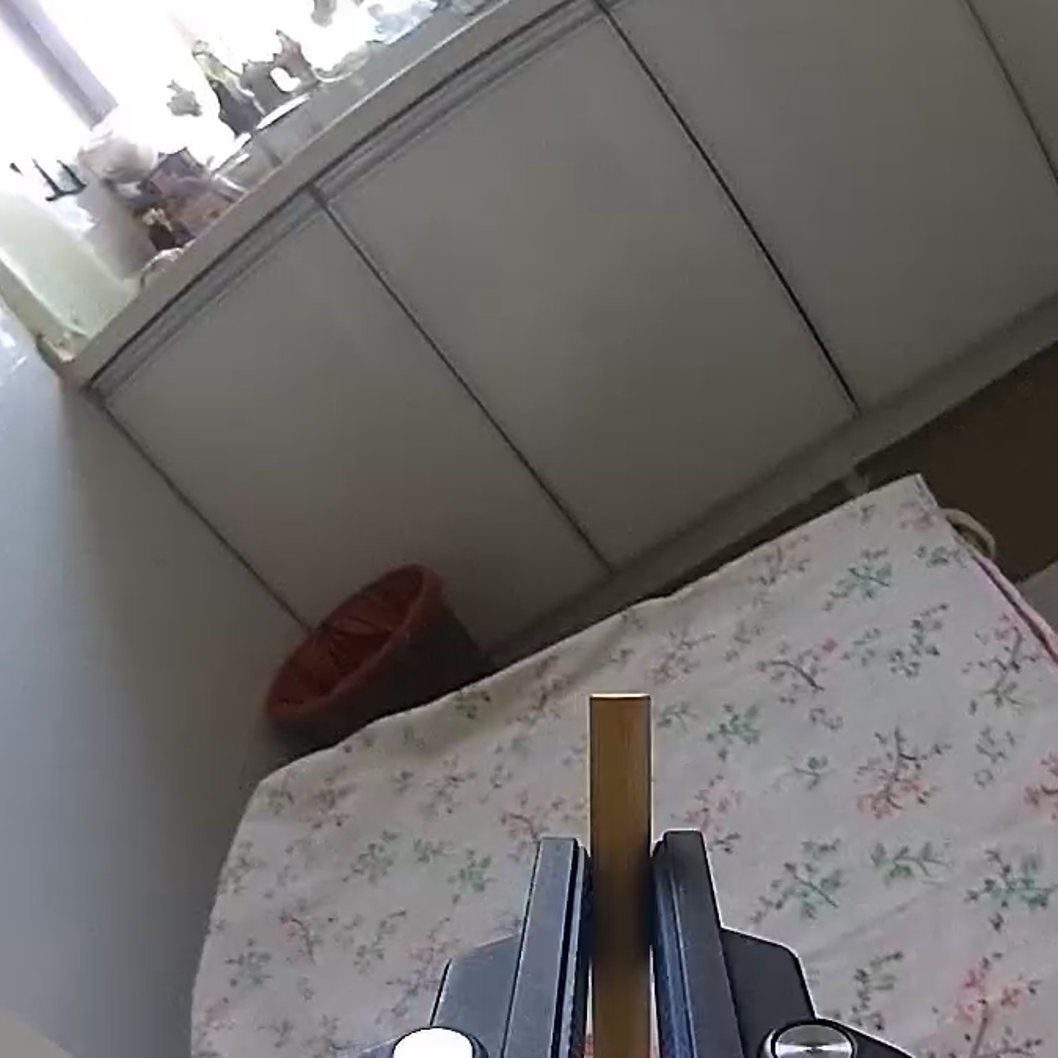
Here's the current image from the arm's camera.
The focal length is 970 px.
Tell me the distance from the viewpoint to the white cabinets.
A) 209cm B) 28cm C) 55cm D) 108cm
D) 108cm

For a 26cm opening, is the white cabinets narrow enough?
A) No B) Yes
A) No

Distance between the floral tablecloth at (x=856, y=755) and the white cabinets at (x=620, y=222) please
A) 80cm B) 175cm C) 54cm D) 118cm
A) 80cm

